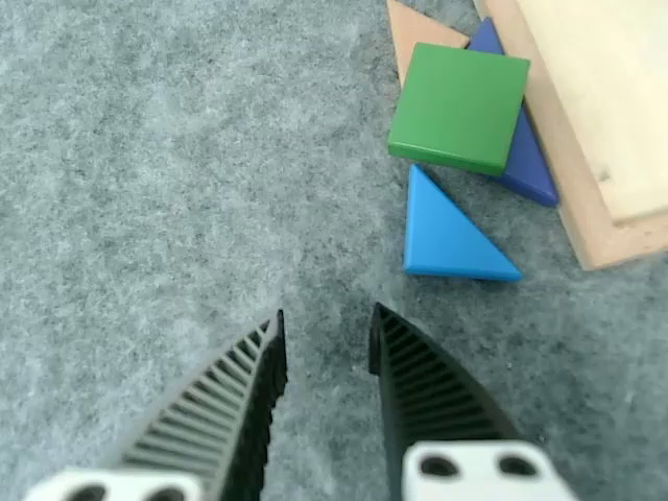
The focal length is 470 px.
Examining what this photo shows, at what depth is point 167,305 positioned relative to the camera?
6.14 inches

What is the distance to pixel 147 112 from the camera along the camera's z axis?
0.562 feet

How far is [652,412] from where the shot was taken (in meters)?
0.132

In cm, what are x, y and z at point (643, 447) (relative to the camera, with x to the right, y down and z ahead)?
(8.9, 5.6, 13.1)

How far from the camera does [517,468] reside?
0.236ft

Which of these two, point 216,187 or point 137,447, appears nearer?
point 137,447

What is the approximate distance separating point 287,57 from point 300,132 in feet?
0.087

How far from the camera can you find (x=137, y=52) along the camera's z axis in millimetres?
178

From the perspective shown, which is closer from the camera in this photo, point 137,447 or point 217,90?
point 137,447

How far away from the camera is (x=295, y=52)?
16.3 cm

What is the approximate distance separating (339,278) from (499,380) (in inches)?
2.18

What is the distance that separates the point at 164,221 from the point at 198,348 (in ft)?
0.146

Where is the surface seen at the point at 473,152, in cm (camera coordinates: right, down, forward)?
(4.1, -2.5, 13.0)

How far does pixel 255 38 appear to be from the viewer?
0.167 m

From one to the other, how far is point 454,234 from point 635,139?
0.058m

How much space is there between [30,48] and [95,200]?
0.240 feet

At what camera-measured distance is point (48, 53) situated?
187mm

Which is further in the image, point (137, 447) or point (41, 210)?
point (41, 210)

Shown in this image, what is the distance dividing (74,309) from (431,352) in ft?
0.397

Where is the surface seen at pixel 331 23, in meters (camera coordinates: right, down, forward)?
(0.003, -0.077, 0.164)

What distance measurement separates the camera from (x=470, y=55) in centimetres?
13.5
